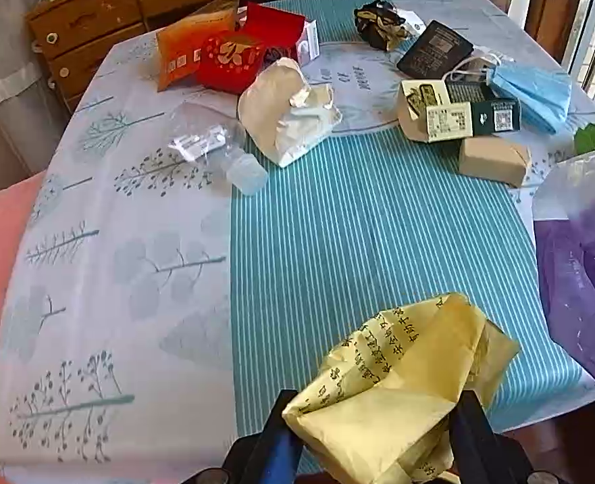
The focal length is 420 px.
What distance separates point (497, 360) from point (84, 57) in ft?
4.344

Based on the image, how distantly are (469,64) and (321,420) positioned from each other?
16.41 inches

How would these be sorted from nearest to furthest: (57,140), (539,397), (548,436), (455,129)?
(539,397) < (455,129) < (548,436) < (57,140)

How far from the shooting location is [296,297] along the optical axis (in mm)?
285

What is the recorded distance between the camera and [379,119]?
0.390m

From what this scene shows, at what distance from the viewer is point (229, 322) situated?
0.281 meters

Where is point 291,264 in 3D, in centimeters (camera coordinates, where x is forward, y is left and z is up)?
(30.2, 0.4, -1.6)

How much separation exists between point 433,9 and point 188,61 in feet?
1.243

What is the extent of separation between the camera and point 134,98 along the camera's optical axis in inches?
19.46

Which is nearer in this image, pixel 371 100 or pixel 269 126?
pixel 269 126

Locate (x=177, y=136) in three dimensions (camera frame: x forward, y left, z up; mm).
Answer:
(364, 111, 98)

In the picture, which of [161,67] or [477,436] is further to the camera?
[161,67]

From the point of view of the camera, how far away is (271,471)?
7.9 cm

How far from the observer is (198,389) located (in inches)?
10.04

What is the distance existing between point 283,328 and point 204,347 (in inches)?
2.22

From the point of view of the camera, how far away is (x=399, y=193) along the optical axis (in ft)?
1.078

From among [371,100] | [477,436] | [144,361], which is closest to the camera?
[477,436]

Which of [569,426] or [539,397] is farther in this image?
[569,426]

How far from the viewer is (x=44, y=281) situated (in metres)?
0.334

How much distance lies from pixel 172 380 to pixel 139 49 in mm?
565

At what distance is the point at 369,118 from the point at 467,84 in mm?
104

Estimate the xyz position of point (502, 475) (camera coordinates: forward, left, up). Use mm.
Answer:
(68, -41, -48)

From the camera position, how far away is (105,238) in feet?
1.148
